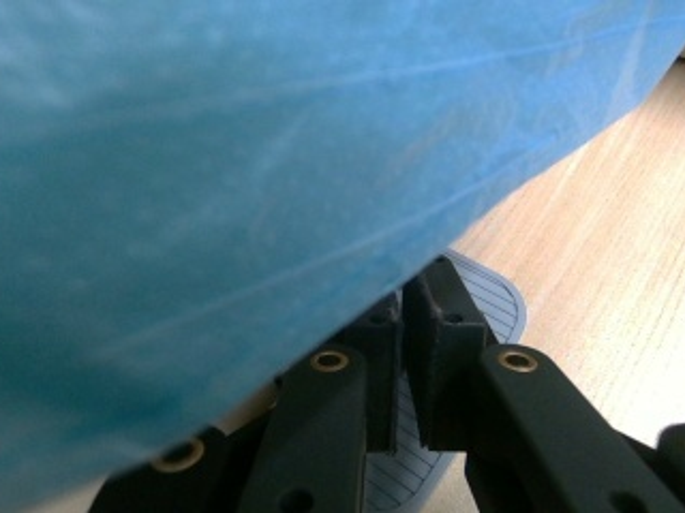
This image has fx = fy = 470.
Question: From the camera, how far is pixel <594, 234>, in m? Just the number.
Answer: 0.137

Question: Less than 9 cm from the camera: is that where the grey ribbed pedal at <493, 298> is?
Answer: No

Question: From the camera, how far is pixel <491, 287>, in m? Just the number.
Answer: 0.127

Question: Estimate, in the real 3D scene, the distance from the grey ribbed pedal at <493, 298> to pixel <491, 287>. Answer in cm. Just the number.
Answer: 0.3

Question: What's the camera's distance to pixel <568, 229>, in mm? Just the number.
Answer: 139

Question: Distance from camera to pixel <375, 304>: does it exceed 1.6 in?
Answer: Yes

